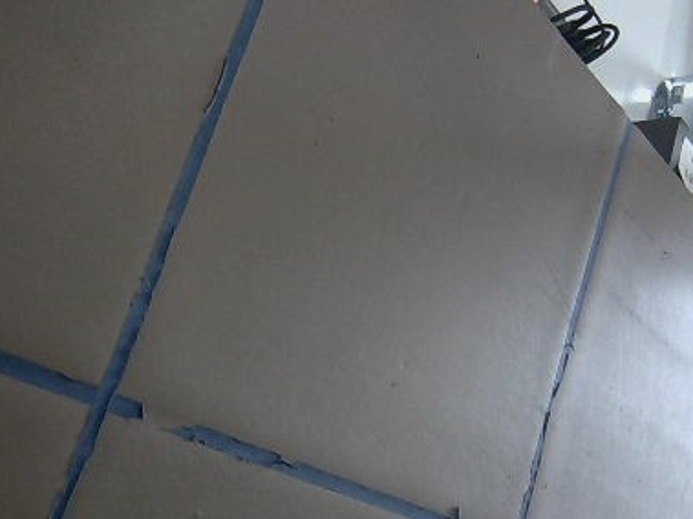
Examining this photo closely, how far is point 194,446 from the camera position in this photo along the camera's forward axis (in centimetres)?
45.3

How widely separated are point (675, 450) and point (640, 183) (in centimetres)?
28.2

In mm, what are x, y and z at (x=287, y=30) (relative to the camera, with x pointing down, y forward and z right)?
(-132, 498, -34)

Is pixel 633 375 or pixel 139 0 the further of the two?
pixel 633 375

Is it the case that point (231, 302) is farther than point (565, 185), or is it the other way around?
point (565, 185)

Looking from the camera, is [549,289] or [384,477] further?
[549,289]

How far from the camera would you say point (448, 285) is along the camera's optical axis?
606 millimetres

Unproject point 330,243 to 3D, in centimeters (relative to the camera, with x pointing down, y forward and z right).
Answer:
(-0.9, 52.3, -1.0)

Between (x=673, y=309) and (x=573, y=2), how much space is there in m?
0.323

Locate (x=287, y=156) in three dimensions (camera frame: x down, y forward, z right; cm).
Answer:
(-6.0, 49.9, -3.4)

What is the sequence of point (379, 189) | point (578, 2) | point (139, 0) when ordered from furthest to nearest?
point (578, 2), point (379, 189), point (139, 0)

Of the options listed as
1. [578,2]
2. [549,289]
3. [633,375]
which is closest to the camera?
[549,289]

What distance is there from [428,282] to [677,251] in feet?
1.277

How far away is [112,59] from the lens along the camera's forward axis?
0.419 meters

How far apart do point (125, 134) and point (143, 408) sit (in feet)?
0.455

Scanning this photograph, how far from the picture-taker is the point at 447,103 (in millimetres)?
602

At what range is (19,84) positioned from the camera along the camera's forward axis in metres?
0.386

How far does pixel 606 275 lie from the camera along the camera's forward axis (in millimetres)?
763

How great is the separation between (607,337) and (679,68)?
0.442 m

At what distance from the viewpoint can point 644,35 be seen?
0.983 metres

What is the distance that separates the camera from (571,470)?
2.383 feet

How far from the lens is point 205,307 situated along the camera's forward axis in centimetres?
45.8

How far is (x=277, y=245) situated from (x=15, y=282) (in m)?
0.156
